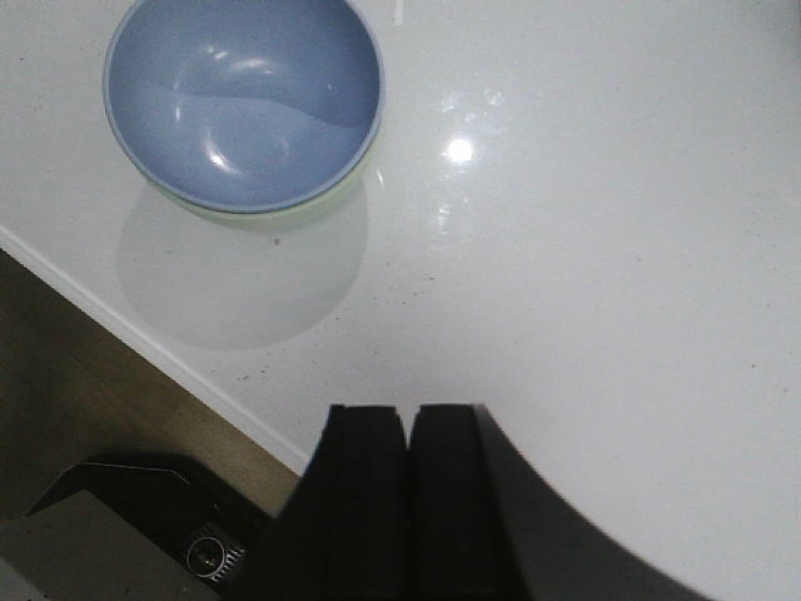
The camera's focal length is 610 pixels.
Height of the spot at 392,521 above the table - 0.239 meters
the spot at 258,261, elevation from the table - 0.000 meters
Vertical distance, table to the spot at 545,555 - 0.247 meters
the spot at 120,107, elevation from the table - 0.068 meters
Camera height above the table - 0.328 meters
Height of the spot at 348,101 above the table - 0.040 meters
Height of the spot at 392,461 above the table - 0.228 meters
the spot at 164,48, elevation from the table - 0.058 meters
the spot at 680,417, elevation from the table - 0.000 meters
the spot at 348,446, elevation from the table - 0.226 meters
